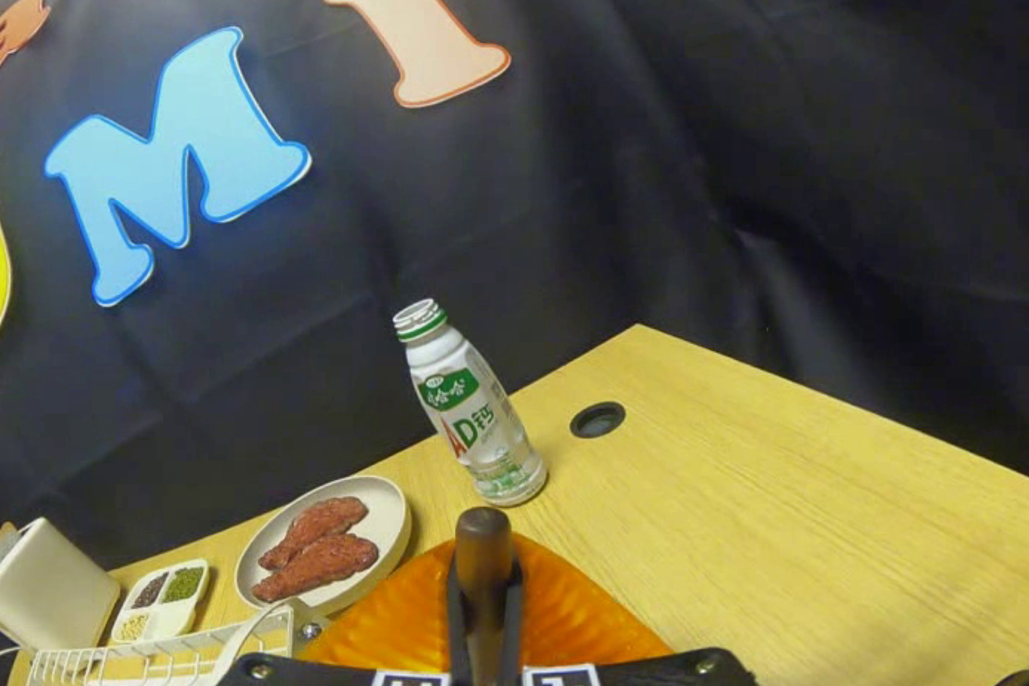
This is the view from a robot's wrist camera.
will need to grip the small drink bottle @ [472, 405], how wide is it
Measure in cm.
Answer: The estimated width of the small drink bottle @ [472, 405] is 6 centimetres.
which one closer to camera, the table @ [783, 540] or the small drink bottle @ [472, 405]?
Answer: Comparing the table @ [783, 540] with the small drink bottle @ [472, 405], the nearer to the camera is the table.
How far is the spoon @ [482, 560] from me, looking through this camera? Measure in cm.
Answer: The camera sees the spoon @ [482, 560] at a depth of 11 centimetres.
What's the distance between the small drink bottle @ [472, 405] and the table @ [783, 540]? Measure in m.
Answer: The real-world distance between the small drink bottle @ [472, 405] and the table @ [783, 540] is approximately 0.23 metres.
